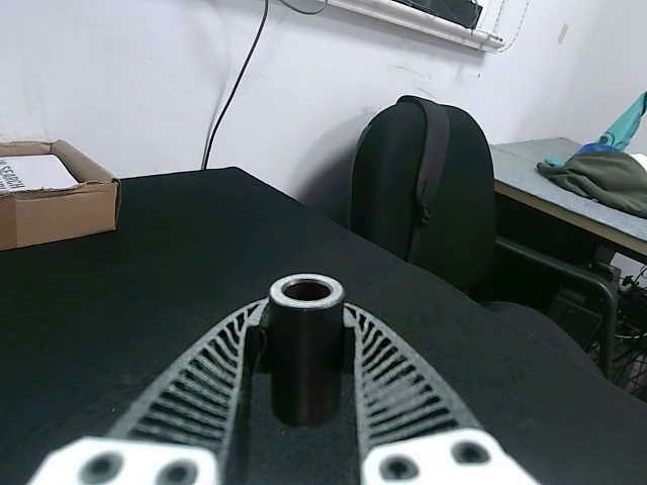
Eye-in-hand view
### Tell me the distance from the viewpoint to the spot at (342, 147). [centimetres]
The spot at (342, 147) appears at a camera distance of 102 cm.

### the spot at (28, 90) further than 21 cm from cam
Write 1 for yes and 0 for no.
1

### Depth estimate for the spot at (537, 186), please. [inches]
The distance from the camera to the spot at (537, 186) is 55 in.

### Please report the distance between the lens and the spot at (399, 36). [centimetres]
From the viewpoint of this photo, the spot at (399, 36) is 107 cm away.

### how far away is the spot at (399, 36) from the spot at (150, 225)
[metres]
The actual distance between the spot at (150, 225) and the spot at (399, 36) is close to 0.83 m.

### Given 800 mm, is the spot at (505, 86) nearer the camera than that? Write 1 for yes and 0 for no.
0

